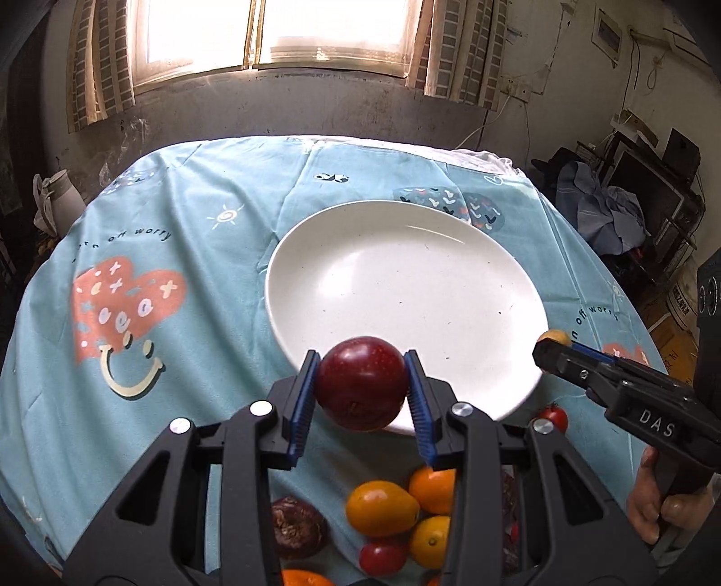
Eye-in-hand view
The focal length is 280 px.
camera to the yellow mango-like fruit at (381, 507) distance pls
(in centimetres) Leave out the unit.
11.3

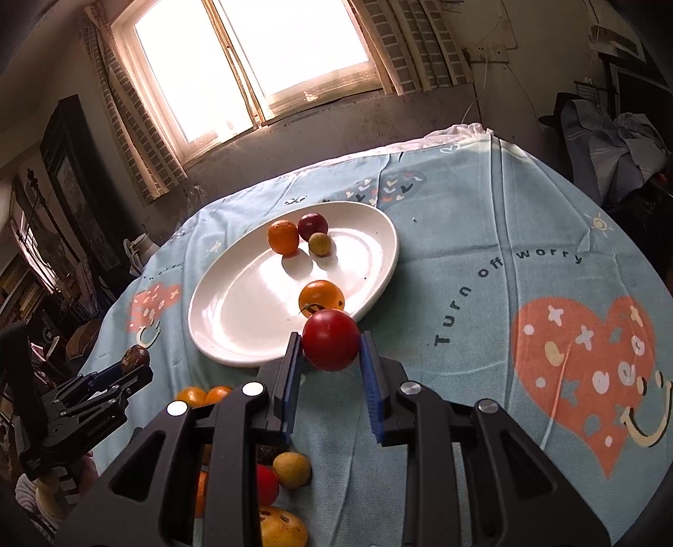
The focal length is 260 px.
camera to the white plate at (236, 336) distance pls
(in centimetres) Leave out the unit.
25.7

